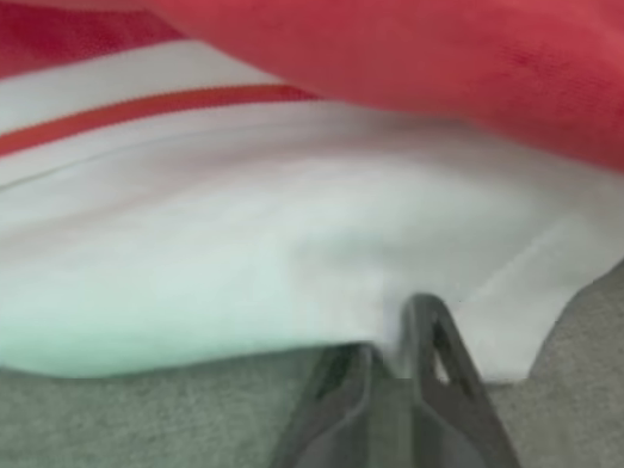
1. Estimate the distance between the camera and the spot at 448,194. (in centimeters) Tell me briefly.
Maybe 9.6cm.
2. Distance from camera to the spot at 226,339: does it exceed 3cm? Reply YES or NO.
YES
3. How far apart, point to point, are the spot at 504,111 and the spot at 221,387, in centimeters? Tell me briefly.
approx 6.0cm
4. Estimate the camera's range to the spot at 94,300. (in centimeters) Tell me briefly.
8.5cm or so.
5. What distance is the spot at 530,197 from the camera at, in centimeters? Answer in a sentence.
It's roughly 10.1cm from the lens.
